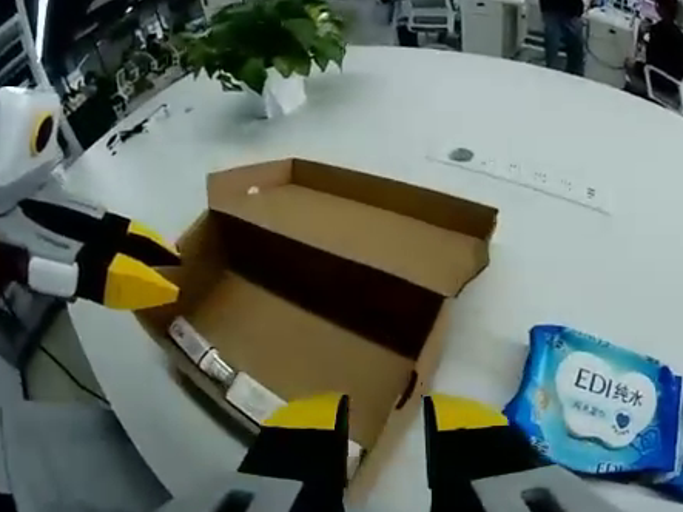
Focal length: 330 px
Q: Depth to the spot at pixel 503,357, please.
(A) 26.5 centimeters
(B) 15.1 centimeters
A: (A)
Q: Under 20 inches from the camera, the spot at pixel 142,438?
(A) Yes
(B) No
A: (A)
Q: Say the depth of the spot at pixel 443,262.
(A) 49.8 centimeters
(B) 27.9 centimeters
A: (B)
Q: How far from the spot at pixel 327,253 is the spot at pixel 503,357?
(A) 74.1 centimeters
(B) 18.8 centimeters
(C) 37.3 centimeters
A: (B)
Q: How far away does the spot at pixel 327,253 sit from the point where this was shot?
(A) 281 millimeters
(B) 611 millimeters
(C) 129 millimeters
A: (A)
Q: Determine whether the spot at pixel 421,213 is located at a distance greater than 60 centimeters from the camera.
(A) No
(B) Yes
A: (A)
